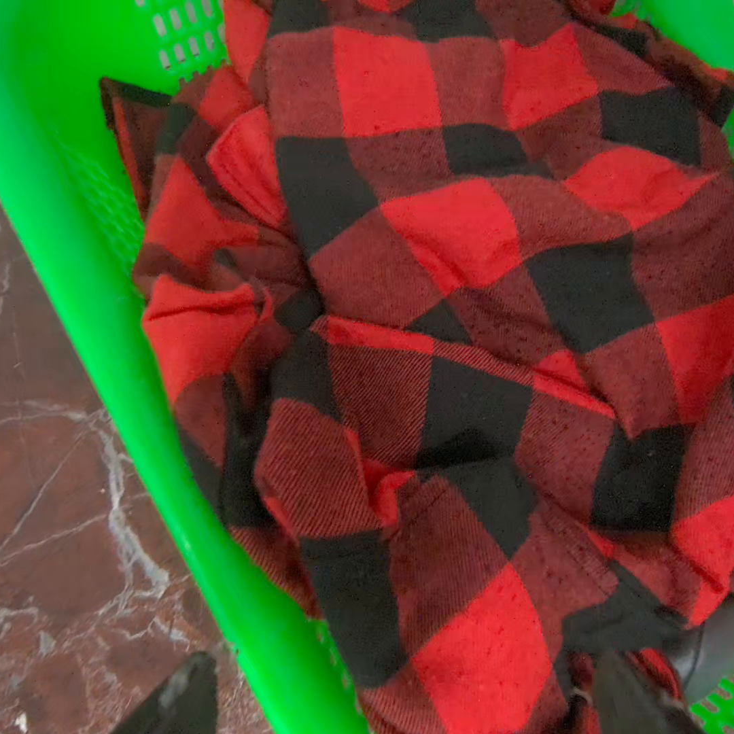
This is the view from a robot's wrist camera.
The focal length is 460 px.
gripper to the red-and-black shirt seen at column 506, row 318 move?? left right up down fwd back -> 1.7 in to the right, 1.4 in up, 4.5 in forward
How far above or below the gripper's pointing line is the green basket seen at column 47, row 211 in the wrist camera image? -> 3.0 in up
would 1 in of forward travel leave the gripper short of the green basket seen at column 47, row 211
(yes/no) -> yes
What's the horizontal offset of the green basket seen at column 47, row 211 from the tool tip in this view? -> 4.1 in to the left
